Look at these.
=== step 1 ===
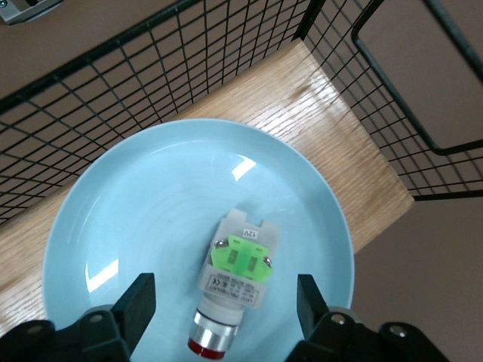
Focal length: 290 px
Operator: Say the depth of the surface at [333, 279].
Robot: 7.5 inches
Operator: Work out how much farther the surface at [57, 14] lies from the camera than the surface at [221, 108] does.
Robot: 5.8 inches
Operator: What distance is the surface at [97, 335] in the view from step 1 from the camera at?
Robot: 3.9 inches
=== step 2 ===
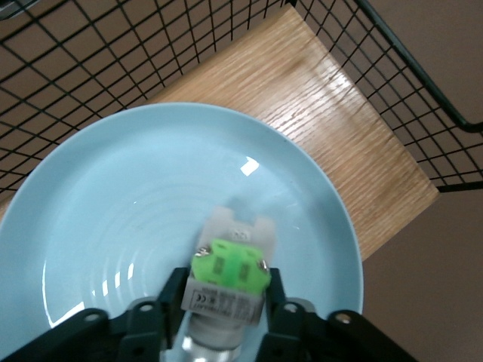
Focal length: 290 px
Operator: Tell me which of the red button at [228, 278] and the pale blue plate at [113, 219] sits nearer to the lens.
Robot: the red button
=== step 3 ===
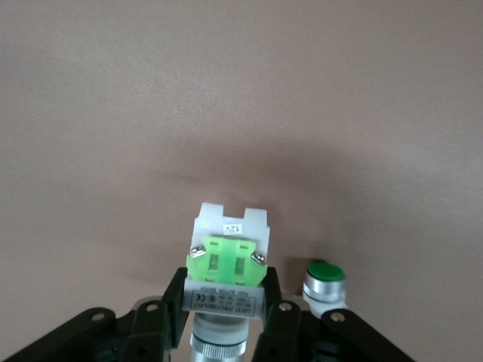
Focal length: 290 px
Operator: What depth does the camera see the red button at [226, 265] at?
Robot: 5.4 inches
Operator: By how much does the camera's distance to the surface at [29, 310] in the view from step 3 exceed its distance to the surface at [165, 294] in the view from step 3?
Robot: 3.6 inches
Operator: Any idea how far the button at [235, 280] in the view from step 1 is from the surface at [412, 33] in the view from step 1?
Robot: 17.8 inches
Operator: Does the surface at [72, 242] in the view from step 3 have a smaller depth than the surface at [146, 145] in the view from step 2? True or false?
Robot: false
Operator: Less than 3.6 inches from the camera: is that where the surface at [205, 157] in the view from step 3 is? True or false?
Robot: false
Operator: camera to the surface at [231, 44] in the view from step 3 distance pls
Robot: 7.4 inches
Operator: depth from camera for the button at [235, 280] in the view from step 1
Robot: 6.5 inches
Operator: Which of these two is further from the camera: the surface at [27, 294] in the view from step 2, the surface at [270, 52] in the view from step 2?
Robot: the surface at [270, 52] in the view from step 2
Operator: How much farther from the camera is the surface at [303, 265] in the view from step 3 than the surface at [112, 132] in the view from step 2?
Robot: 2.5 inches
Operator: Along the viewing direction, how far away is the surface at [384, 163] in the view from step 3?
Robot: 7.9 inches
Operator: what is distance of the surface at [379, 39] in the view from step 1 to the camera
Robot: 16.6 inches
